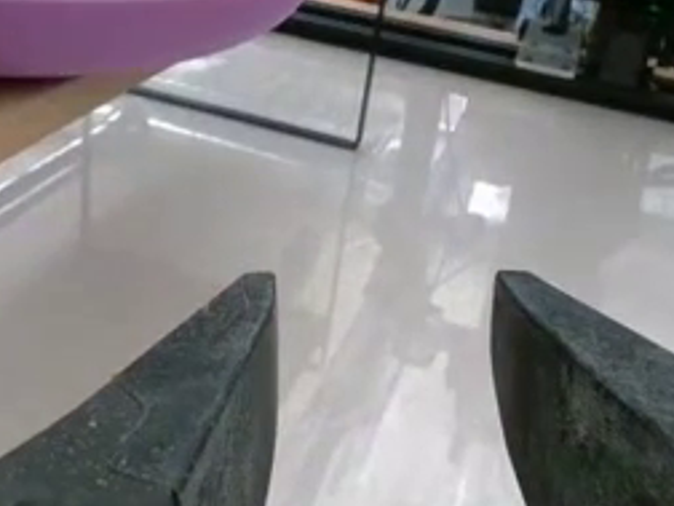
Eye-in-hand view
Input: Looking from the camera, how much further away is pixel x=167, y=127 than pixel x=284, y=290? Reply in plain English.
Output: From the camera, pixel x=167, y=127 is more distant than pixel x=284, y=290 by 14 cm.
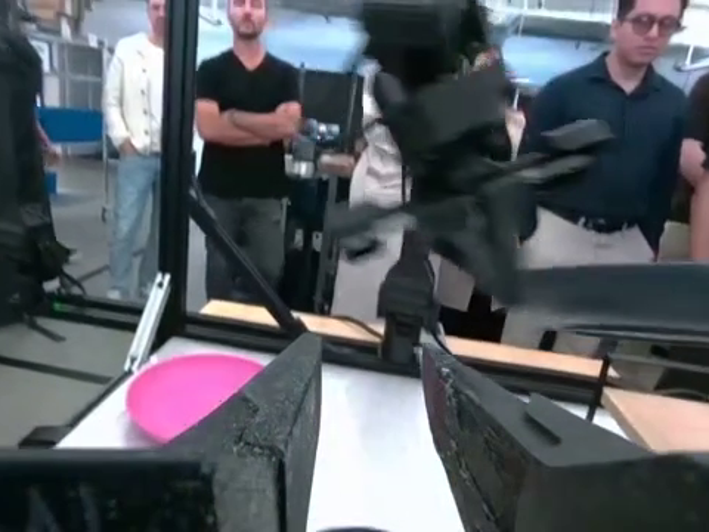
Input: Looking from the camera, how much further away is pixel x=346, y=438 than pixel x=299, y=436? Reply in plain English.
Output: From the camera, pixel x=346, y=438 is more distant than pixel x=299, y=436 by 51 cm.
